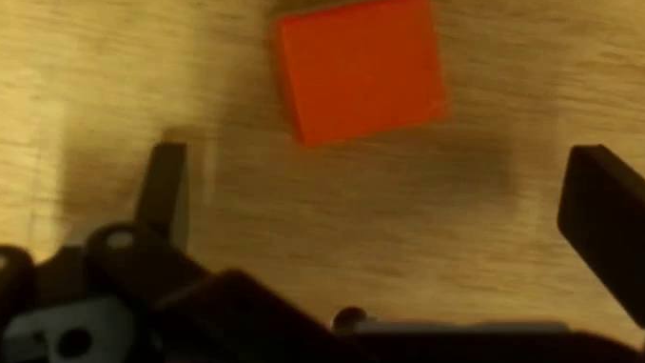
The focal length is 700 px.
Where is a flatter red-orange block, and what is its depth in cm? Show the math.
Position in the image: (361, 78)
Edge pixels: (283, 84), (438, 53)
Apparent size = √((438 - 283)² + (84 - 53)²) = 158 px
Real size ≈ 3.3 cm
Distance = focal length · real size / apparent size = 700 · 3.3 / 158 = 14.6 cm
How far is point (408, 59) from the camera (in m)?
0.145
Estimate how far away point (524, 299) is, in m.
0.174
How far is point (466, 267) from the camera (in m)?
0.172
